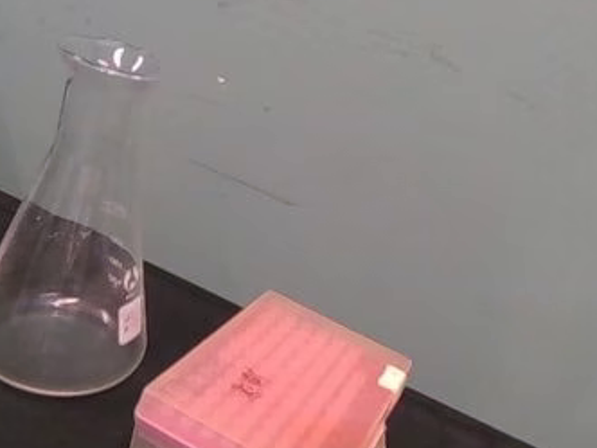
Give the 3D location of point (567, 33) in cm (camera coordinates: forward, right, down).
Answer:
(57.2, 21.5, -15.2)

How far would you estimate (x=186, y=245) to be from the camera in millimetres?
756

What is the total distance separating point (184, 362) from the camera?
0.284 m

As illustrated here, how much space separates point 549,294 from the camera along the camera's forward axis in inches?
24.82

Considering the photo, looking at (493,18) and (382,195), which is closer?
(493,18)

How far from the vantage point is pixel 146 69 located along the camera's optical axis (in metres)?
0.297

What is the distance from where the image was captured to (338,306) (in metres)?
0.710

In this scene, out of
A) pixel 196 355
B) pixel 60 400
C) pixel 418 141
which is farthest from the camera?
pixel 418 141

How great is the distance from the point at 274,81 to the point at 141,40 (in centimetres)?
14.5

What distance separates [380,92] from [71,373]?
1.354 ft

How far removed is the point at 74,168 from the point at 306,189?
40.6cm

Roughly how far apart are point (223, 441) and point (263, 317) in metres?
0.089

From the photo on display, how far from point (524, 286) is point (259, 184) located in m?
0.270

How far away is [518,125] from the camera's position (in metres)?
0.602

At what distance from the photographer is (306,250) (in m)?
0.706

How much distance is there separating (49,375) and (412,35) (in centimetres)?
43.5

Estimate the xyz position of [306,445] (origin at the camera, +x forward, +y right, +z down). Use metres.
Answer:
(0.265, 0.003, 0.084)

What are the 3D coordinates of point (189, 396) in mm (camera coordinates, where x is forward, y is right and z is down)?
(268, -41, 66)

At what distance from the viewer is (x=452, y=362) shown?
682mm

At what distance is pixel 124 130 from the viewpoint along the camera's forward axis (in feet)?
0.967

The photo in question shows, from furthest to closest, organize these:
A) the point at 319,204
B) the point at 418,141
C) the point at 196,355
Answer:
1. the point at 319,204
2. the point at 418,141
3. the point at 196,355

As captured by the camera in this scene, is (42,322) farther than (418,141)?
No
